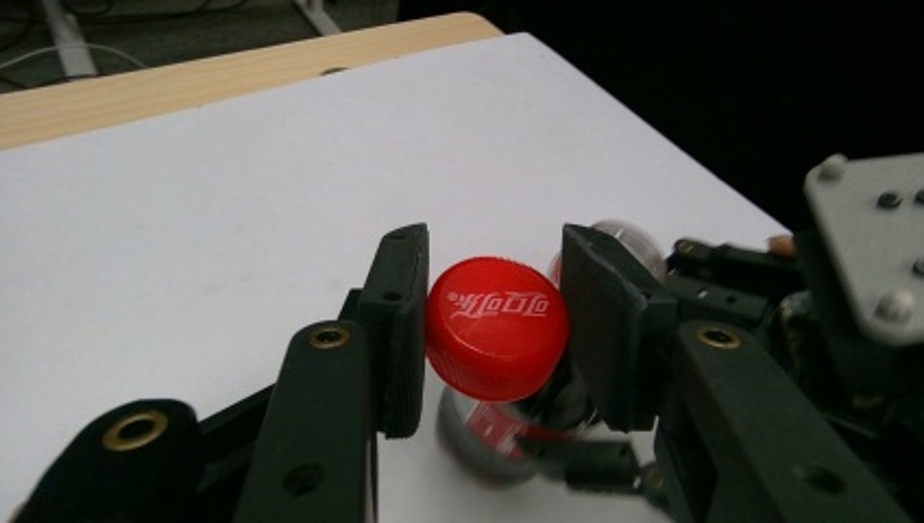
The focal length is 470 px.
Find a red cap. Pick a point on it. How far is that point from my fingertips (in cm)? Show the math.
Where the fingertips would meet: pixel (505, 288), depth: about 11.2 cm
Red cap: pixel (495, 303), depth: about 9.8 cm
Ahead = object depth - fingertip depth = 9.8 - 11.2 = -1.4 cm
Right of the fingertips: about -0.3 cm
Down from the fingertips: about 0.2 cm
Straight-line distance = sqrt(ahead^2 + right^2 + down^2) = sqrt((-1.4)^2 + (-0.3)^2 + 0.2^2) = 1.4 cm
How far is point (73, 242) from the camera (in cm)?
29.3
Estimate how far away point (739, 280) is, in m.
0.183
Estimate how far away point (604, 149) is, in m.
0.466
